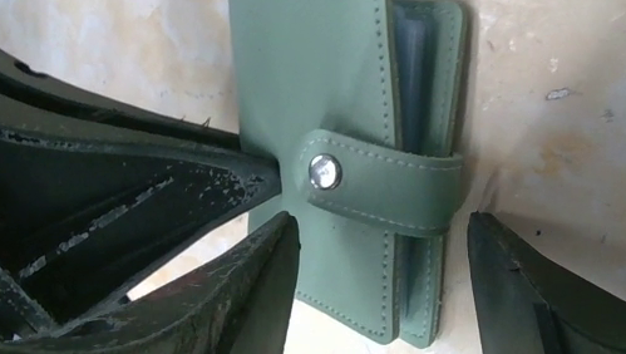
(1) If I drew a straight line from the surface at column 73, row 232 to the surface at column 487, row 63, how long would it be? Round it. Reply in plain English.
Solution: They're about 13cm apart.
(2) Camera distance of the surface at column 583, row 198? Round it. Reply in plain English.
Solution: It's roughly 13cm from the lens.
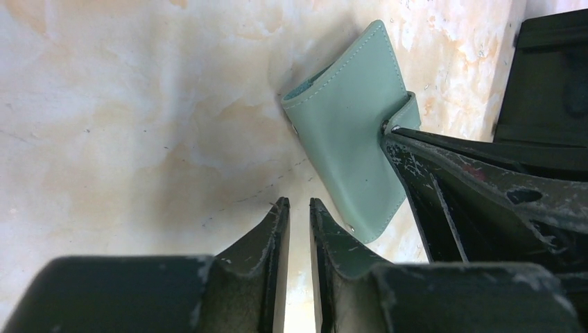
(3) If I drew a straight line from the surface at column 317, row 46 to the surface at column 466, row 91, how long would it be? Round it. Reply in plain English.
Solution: They're about 17cm apart.
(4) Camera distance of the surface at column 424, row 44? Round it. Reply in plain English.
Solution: It's roughly 21cm from the lens.
